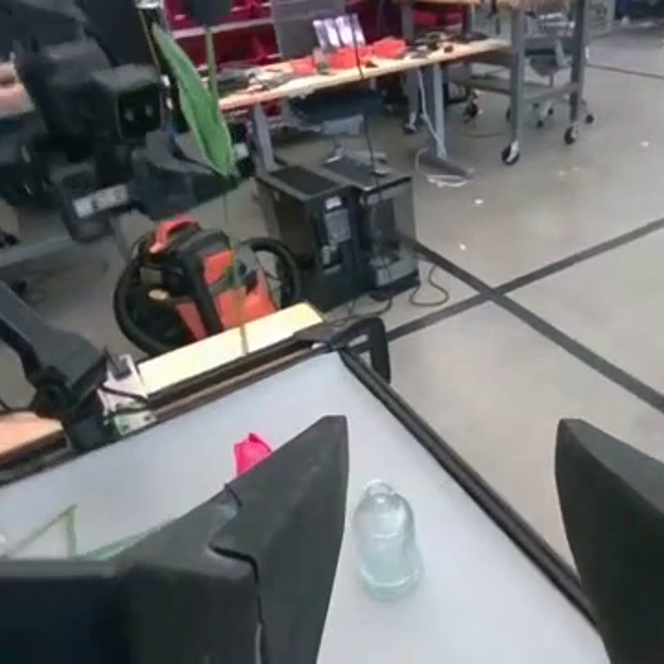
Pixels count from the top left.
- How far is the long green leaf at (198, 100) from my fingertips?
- Distance is 384 millimetres.
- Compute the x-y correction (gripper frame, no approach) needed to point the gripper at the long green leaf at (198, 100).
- Go 151 millimetres left and 64 millimetres up.
